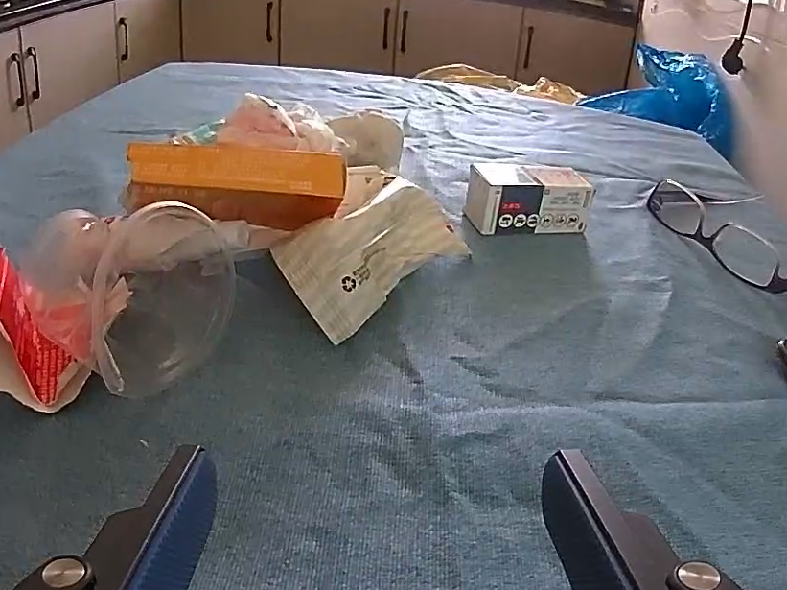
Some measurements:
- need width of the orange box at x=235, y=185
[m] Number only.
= 0.037
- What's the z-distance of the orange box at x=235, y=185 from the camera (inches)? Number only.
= 10.1
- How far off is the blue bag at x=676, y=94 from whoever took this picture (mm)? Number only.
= 880
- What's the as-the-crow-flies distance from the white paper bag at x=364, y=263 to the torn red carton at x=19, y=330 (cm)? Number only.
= 15.2
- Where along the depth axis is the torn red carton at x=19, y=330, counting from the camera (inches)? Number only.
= 7.7
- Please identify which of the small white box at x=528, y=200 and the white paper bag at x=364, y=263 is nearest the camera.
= white paper bag
